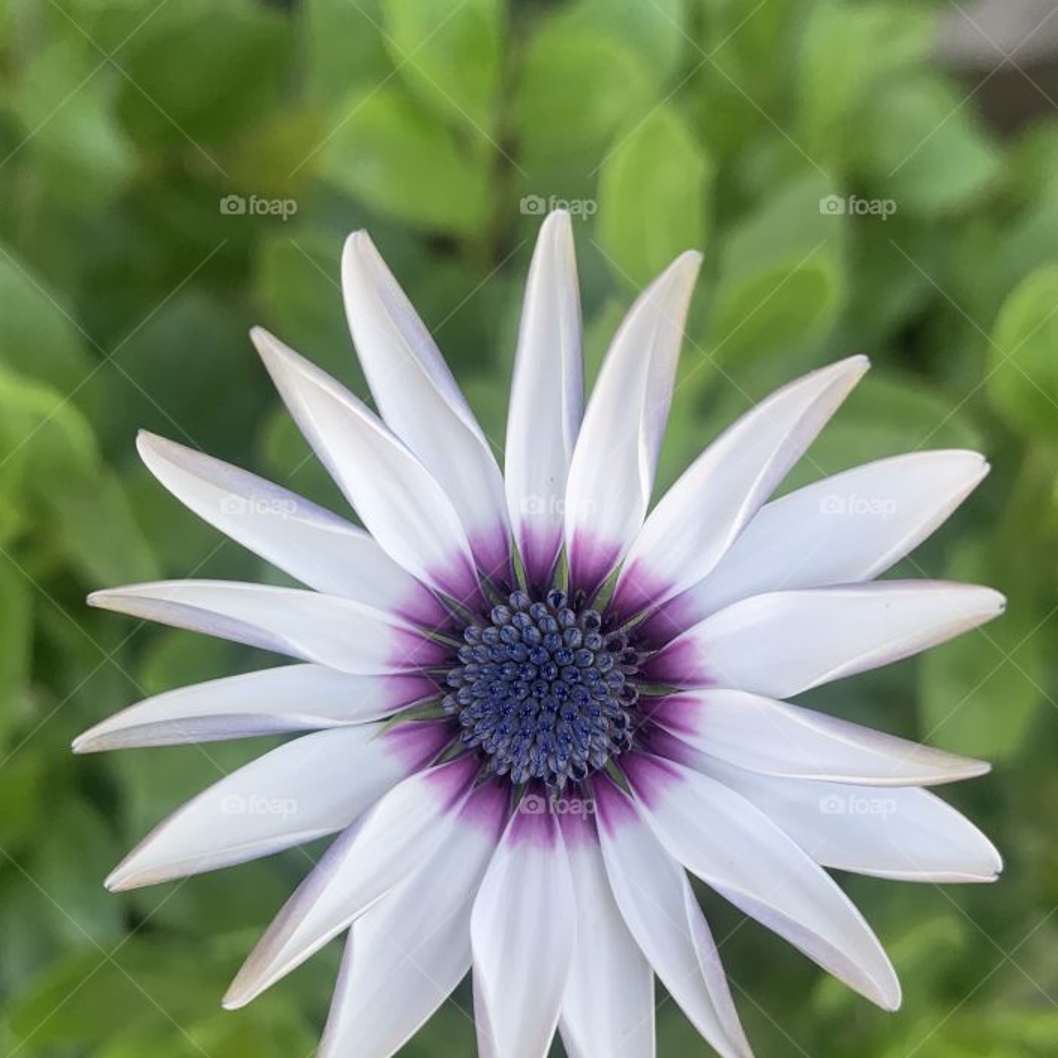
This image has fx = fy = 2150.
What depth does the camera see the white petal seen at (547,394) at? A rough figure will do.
14 cm
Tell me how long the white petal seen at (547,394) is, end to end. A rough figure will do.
2 cm
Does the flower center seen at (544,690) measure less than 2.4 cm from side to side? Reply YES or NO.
YES
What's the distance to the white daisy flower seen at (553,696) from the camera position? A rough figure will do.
14 cm
